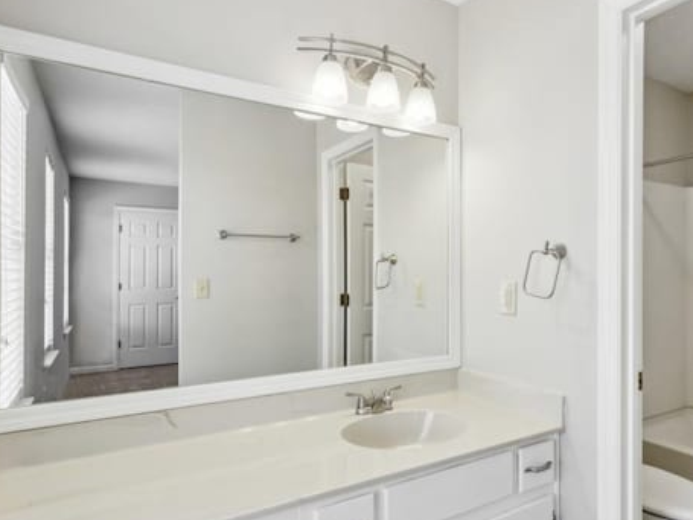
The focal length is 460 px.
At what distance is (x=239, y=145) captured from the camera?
160 centimetres

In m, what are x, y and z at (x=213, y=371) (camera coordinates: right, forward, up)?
(-0.41, 1.50, -0.36)

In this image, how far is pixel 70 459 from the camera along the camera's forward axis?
129 centimetres

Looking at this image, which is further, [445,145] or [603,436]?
[445,145]

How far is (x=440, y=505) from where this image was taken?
3.98 feet

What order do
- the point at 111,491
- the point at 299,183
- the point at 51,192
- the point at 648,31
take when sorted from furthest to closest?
the point at 648,31
the point at 299,183
the point at 51,192
the point at 111,491

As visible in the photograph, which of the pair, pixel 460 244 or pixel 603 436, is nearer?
pixel 603 436

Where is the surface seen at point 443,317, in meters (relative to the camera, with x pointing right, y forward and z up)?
(0.42, 1.92, -0.25)

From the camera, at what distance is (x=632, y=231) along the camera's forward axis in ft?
4.25

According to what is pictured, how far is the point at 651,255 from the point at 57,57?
273 cm

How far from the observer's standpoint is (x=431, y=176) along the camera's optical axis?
1954 mm

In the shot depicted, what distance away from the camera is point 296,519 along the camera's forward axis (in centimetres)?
104

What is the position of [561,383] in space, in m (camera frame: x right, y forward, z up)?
(0.73, 1.46, -0.42)

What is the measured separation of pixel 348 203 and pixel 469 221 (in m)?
0.53

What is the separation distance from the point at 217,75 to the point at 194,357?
894mm

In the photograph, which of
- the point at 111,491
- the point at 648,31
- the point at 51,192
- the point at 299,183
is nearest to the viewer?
the point at 111,491

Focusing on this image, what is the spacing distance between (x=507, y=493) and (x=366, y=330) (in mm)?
764

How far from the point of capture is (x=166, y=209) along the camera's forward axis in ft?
4.92

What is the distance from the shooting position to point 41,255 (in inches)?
53.5

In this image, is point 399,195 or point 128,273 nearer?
point 128,273

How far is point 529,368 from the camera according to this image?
158 cm

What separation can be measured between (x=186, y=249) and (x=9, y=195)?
446 mm

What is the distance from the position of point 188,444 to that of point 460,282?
1191mm
